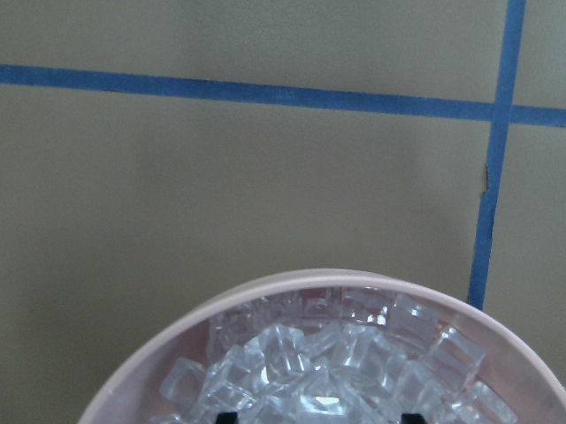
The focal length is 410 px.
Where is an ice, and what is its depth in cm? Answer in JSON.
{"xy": [455, 358], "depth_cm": 18.4}
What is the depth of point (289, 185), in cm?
22.8
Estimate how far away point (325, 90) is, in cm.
22.2
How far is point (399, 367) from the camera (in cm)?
18.2
